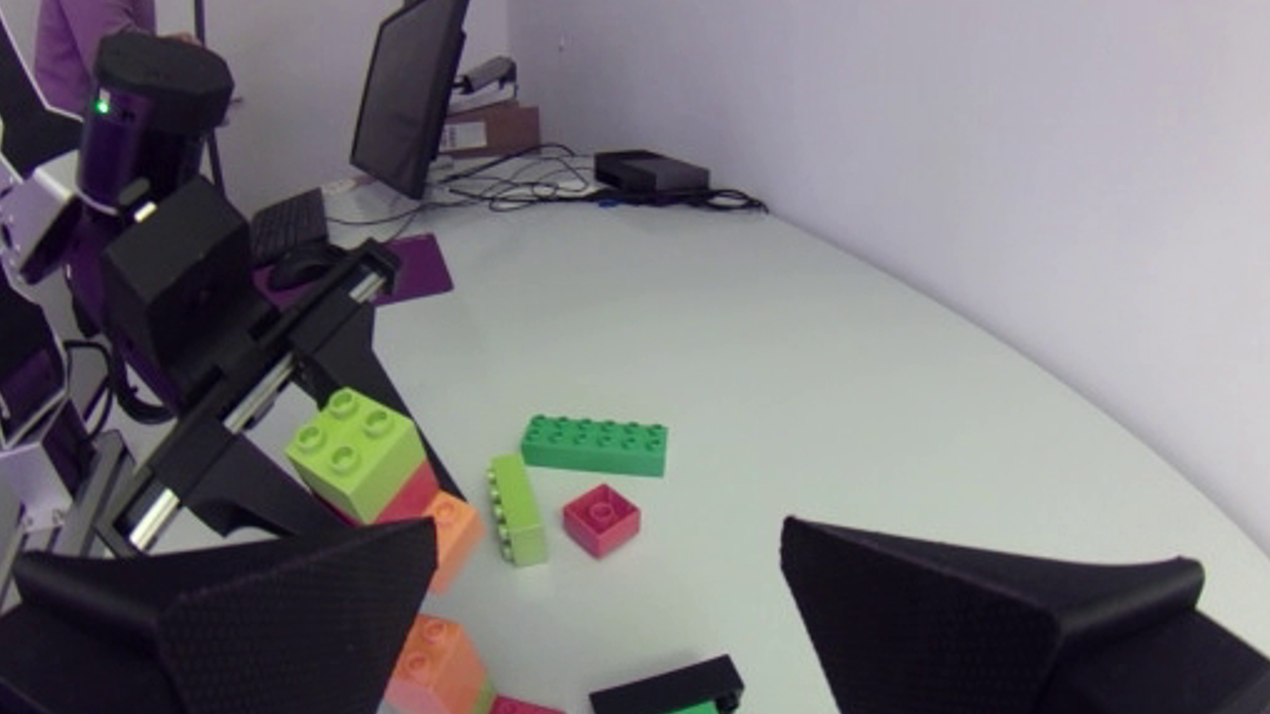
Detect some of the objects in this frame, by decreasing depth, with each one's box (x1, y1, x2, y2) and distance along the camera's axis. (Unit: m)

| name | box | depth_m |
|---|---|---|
| brown cardboard box | [439, 100, 539, 157] | 1.985 |
| black keyboard | [250, 190, 327, 267] | 0.862 |
| purple mouse pad | [252, 235, 454, 310] | 0.678 |
| black computer mouse | [267, 242, 339, 292] | 0.660 |
| green toy block | [521, 414, 669, 477] | 0.369 |
| red toy block | [564, 484, 641, 559] | 0.311 |
| green toy block | [489, 454, 549, 567] | 0.292 |
| red toy block | [374, 459, 439, 524] | 0.176 |
| lime green toy block | [287, 389, 424, 524] | 0.151 |

